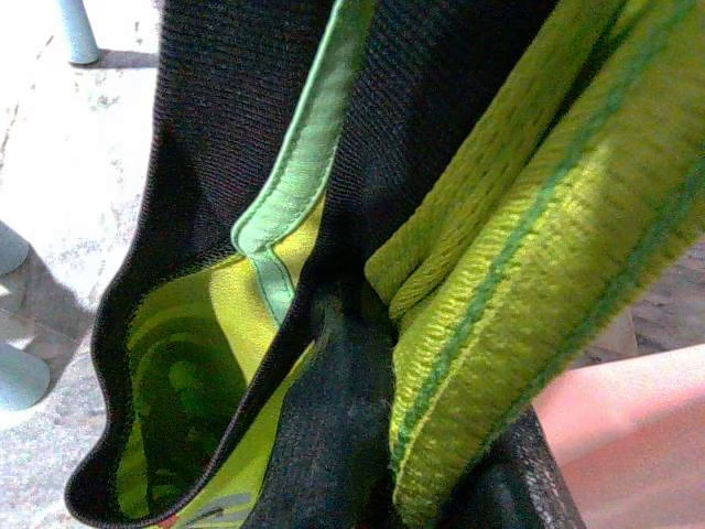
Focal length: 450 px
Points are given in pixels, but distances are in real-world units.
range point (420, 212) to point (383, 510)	1.6 inches.
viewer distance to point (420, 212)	2.6 inches.
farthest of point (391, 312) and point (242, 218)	Point (242, 218).
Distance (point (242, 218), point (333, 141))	1.3 inches.
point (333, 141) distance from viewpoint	2.9 inches.
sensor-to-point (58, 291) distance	30.6 inches.
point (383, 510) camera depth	2.2 inches.
